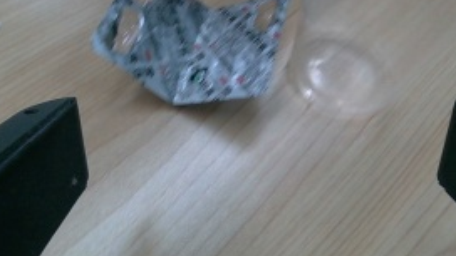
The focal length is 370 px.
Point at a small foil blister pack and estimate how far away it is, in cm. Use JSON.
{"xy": [196, 51], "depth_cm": 16.8}
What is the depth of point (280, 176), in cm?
14.8
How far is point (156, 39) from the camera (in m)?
0.156
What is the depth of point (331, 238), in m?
0.138
